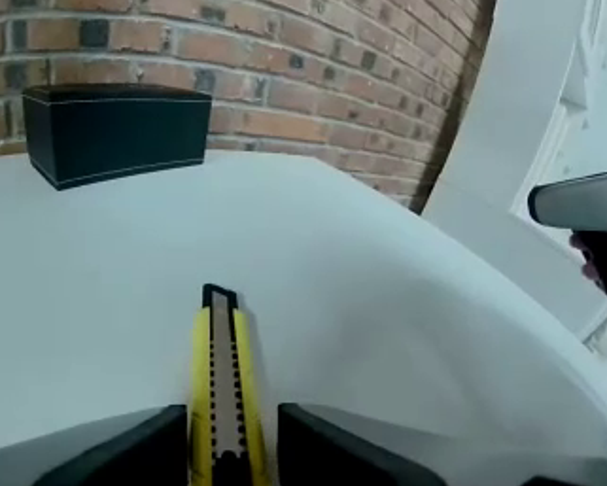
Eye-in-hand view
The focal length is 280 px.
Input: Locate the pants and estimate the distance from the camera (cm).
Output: I can't find the pants in this picture.
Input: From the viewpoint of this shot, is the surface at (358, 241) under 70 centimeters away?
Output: yep
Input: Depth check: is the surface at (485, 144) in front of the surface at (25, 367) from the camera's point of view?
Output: nope
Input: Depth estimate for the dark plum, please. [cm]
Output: No dark plum in view, so I can't say.
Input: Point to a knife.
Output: (220, 350)
